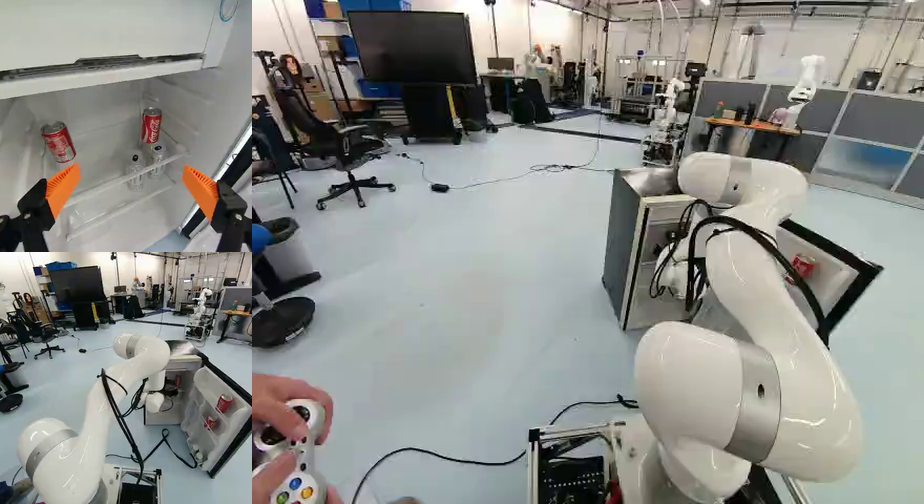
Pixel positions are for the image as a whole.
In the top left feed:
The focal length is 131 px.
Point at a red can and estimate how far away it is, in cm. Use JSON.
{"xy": [59, 143], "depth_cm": 32.1}
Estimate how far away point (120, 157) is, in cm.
60.8
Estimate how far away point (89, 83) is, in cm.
16.6
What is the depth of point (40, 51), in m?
0.122
